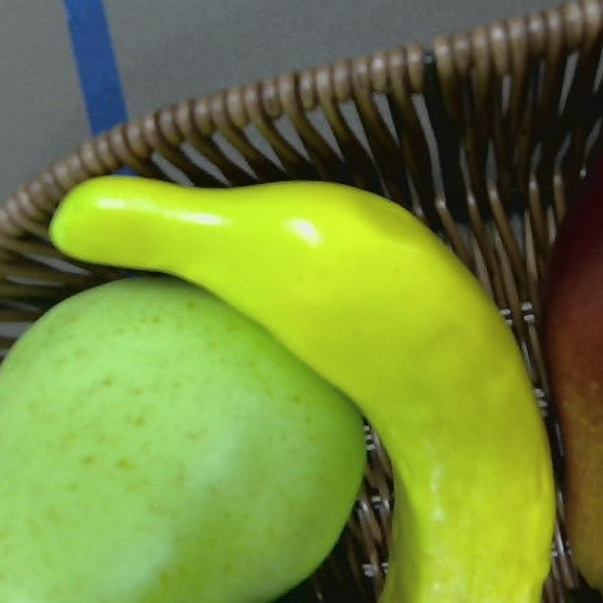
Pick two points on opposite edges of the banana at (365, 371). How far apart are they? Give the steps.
True span ≈ 9.9 cm
Edges: (198, 188), (547, 571)
Span in the image = √((547 − 198)² + (571 − 188)²) = 518 px
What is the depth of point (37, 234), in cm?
12.7
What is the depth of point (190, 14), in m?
0.152
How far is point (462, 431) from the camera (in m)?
0.119
